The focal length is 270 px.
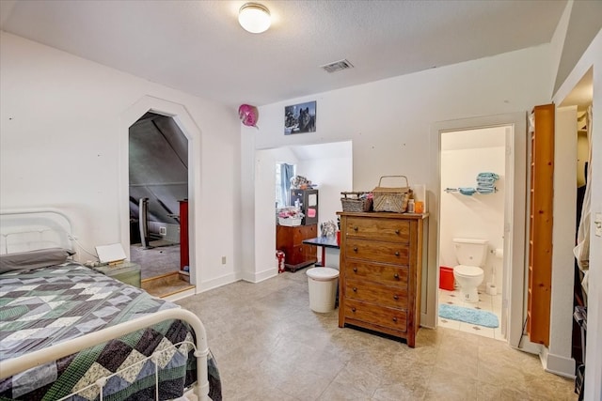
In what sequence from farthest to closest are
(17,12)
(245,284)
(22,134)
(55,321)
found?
(245,284), (22,134), (17,12), (55,321)

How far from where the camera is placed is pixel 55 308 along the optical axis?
56.1 inches

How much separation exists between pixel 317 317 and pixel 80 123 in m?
3.03

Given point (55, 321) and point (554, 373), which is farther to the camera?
point (554, 373)

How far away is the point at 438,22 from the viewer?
6.53 feet

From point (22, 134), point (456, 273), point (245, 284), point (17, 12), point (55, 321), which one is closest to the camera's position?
point (55, 321)

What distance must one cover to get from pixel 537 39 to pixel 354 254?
2.32 metres

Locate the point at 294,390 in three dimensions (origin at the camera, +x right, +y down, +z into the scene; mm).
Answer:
(-41, 1276, 1846)

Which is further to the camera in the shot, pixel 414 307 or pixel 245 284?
pixel 245 284

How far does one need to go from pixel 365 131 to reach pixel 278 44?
1.32 meters

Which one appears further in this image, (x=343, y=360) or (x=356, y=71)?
(x=356, y=71)

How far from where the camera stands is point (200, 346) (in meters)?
1.15

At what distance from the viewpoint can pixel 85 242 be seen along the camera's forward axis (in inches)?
104

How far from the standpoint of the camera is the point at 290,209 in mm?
4949

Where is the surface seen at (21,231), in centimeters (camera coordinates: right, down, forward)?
(-232, 26, 228)

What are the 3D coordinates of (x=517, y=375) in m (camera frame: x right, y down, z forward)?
(1.59, 1.28, 2.01)

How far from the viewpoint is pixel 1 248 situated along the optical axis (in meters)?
2.17

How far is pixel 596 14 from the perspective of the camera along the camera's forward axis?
1670 mm

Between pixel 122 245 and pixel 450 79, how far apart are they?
147 inches

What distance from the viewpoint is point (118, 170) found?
2883mm

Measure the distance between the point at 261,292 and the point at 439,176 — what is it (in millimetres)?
2580

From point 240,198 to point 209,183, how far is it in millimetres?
594

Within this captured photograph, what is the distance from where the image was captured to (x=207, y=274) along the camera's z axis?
3725 millimetres
